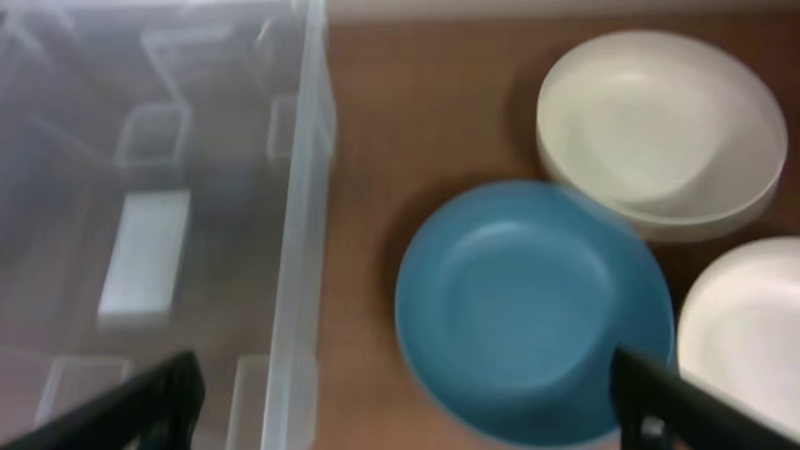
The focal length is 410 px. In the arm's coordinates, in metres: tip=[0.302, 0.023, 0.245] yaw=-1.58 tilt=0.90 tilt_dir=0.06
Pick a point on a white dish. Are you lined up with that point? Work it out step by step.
White dish: pixel (740, 316)
Spot straight below the gripper: (421, 411)
Gap right in the image: about 0.263 m
Gap up in the image: about 0.072 m
Image right, in the arm's axes = (cos(yaw), sin(yaw)) = (cos(-1.58), sin(-1.58)) = (-0.009, -1.000)
Image up, in the arm's axes = (-sin(yaw), cos(yaw)) = (1.000, -0.009)
Move = gap right * image right + gap up * image up = 0.263 * (-0.009, -1.000) + 0.072 * (1.000, -0.009) = (0.070, -0.264) m
Target = tip + move = (0.302, 0.023) + (0.070, -0.264) = (0.372, -0.241) m
Length of the move = sqrt(0.070^2 + (-0.264)^2) = 0.273 m
Lined up (within 0.02 m)? 0.273 >= 0.02, so no
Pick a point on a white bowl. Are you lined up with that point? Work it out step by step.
White bowl: pixel (663, 125)
Spot straight below the gripper: (421, 411)
Gap right in the image: about 0.254 m
Gap up in the image: about 0.268 m
Image right, in the arm's axes = (cos(yaw), sin(yaw)) = (cos(-1.58), sin(-1.58)) = (-0.009, -1.000)
Image up, in the arm's axes = (-sin(yaw), cos(yaw)) = (1.000, -0.009)
Move = gap right * image right + gap up * image up = 0.254 * (-0.009, -1.000) + 0.268 * (1.000, -0.009) = (0.266, -0.256) m
Target = tip + move = (0.302, 0.023) + (0.266, -0.256) = (0.568, -0.233) m
Length of the move = sqrt(0.266^2 + (-0.256)^2) = 0.369 m
Lined up (within 0.02 m)? 0.369 >= 0.02, so no
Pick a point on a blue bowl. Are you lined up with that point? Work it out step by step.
Blue bowl: pixel (531, 286)
Spot straight below the gripper: (421, 411)
Gap right in the image: about 0.098 m
Gap up in the image: about 0.101 m
Image right, in the arm's axes = (cos(yaw), sin(yaw)) = (cos(-1.58), sin(-1.58)) = (-0.009, -1.000)
Image up, in the arm's axes = (-sin(yaw), cos(yaw)) = (1.000, -0.009)
Move = gap right * image right + gap up * image up = 0.098 * (-0.009, -1.000) + 0.101 * (1.000, -0.009) = (0.100, -0.099) m
Target = tip + move = (0.302, 0.023) + (0.100, -0.099) = (0.402, -0.076) m
Length of the move = sqrt(0.100^2 + (-0.099)^2) = 0.141 m
Lined up (within 0.02 m)? 0.141 >= 0.02, so no
